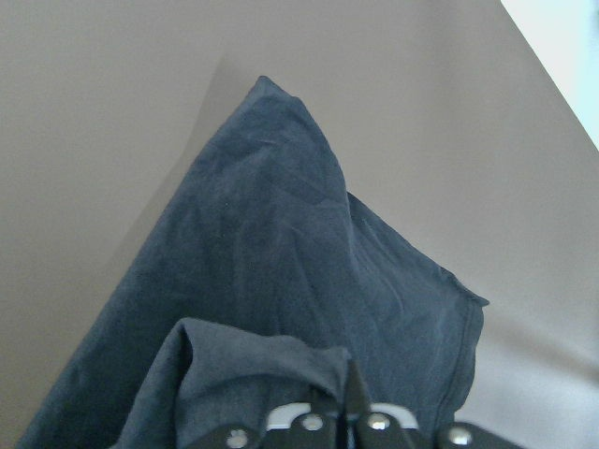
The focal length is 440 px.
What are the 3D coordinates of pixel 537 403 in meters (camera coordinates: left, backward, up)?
(-0.310, -0.566, -0.231)

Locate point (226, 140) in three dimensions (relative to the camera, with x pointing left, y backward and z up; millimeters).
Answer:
(50, -301, 59)

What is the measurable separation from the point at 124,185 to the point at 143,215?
0.067ft

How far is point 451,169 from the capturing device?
498 mm

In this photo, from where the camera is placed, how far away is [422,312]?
1.375 ft

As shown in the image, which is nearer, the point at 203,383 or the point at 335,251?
the point at 203,383

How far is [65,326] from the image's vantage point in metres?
0.224

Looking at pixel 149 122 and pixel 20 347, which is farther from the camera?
pixel 149 122

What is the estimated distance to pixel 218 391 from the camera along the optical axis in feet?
0.502

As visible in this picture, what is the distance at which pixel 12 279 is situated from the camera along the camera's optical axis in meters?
0.215

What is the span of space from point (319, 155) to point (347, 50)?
0.400 ft

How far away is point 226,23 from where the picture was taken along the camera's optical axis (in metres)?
0.315

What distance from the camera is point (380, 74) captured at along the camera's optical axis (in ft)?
1.415

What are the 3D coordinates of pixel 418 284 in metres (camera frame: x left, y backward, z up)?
(-0.116, -0.425, -0.057)

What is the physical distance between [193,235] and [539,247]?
1.750 feet

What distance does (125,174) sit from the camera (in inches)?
10.05

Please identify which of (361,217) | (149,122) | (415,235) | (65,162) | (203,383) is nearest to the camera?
(203,383)

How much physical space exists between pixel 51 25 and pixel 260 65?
140mm

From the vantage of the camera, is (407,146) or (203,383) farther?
(407,146)

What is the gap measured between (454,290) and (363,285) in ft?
0.546

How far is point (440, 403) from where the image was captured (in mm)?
420

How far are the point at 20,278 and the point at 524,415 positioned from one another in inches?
22.19

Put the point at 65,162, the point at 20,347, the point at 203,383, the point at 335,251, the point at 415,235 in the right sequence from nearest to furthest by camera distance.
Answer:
the point at 203,383
the point at 20,347
the point at 65,162
the point at 335,251
the point at 415,235
